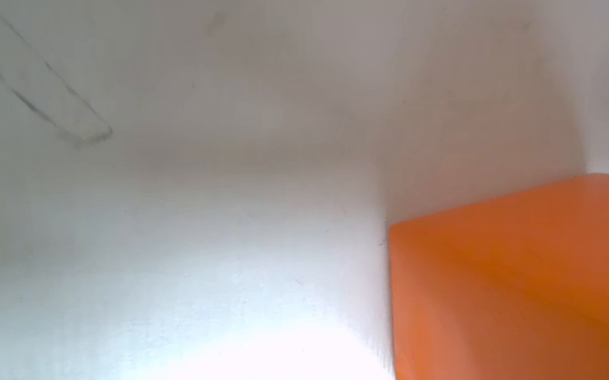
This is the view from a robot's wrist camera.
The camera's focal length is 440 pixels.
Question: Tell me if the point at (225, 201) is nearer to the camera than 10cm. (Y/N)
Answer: N

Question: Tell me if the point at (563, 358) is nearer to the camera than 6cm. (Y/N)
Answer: N

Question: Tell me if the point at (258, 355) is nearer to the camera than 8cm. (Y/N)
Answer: N

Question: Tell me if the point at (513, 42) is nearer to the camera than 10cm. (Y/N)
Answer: N

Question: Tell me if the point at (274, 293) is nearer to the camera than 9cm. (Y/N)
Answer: N

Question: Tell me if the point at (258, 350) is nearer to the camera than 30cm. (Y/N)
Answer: Y

